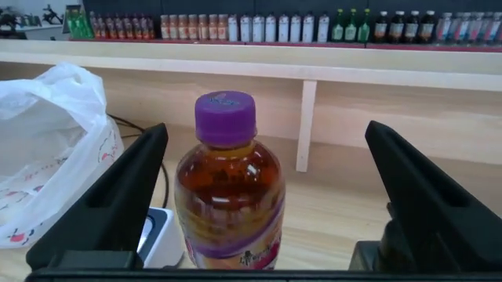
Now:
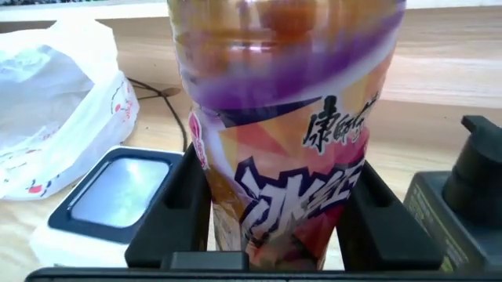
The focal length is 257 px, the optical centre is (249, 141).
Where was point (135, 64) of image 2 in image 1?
[121, 102]
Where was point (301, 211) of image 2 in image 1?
out of view
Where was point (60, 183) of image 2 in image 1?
[43, 230]
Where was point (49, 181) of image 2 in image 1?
[32, 229]
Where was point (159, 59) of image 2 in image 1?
[145, 98]
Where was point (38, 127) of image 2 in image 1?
[20, 166]
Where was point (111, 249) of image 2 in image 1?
out of view
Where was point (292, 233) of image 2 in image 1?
out of view
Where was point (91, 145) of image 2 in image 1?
[77, 193]
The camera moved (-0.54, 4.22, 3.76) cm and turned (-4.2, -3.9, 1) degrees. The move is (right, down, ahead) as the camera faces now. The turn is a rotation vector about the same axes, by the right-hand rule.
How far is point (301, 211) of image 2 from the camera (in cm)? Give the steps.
Match in image 1: out of view, so can't triangulate
Depth ~ 7.9 cm
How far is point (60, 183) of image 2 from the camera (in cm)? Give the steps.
Match in image 1: (43, 230)
Lens distortion: small
With the camera's turn undone = (43, 230) rotated by (4.2, 3.9, -1) degrees = (76, 209)
Disparity in y = 209 - 183 = 26 px
Pixels from centre = 209 - 141 = 68 px
Depth = (focal length * move down - pixels from centre * move ahead) / disparity = (257 * 4.22 - 68 * 3.76) / 26 = (1084.54 - 255.68) / 26 = 828.86 / 26 = 31.9 cm
